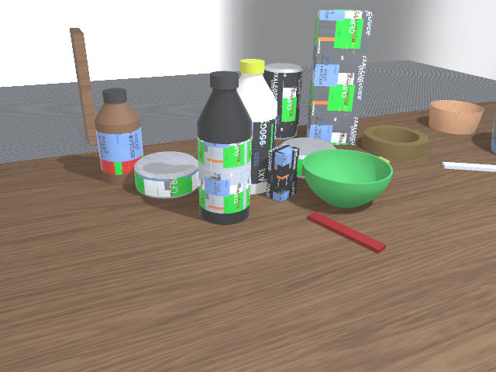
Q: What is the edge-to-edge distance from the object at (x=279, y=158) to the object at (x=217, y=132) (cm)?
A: 3.7
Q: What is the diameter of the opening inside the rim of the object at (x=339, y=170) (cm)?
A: 10.6
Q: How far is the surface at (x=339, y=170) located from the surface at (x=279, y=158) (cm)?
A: 11.1
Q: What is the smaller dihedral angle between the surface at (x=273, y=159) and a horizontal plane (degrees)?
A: 90
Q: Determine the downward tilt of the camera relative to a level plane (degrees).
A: 26
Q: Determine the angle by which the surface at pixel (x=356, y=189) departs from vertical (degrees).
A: 9
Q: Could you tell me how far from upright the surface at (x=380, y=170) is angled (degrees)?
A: 16
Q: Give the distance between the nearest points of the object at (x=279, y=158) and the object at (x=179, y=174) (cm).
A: 9.2
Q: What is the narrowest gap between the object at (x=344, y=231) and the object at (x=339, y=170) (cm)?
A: 2.2
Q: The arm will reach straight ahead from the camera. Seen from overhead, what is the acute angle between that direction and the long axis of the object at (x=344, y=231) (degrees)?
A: 44
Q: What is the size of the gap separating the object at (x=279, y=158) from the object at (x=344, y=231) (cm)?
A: 4.9
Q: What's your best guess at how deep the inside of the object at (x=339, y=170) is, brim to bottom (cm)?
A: 4.4
